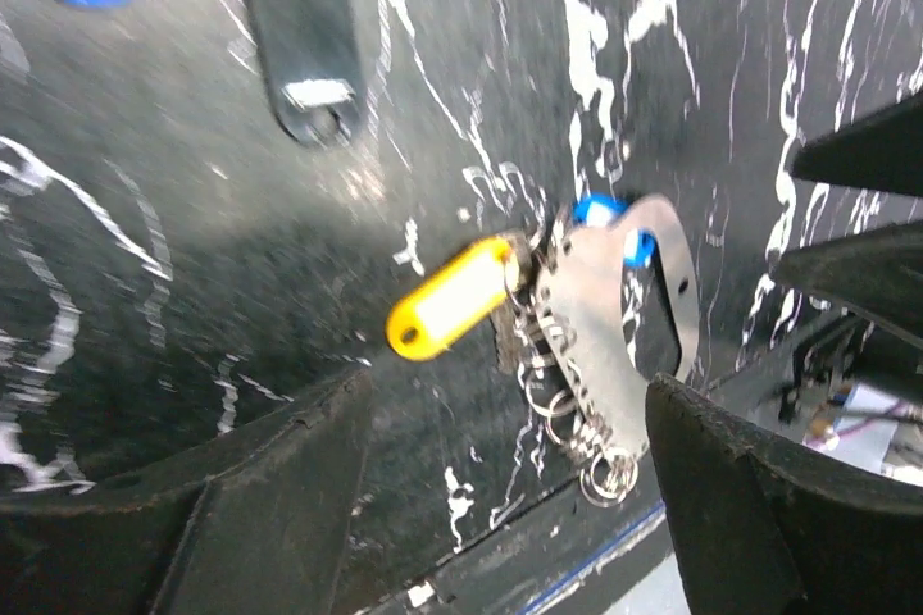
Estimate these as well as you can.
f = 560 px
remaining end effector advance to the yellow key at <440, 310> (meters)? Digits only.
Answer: 0.028
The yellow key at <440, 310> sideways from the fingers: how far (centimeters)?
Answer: left 2.1
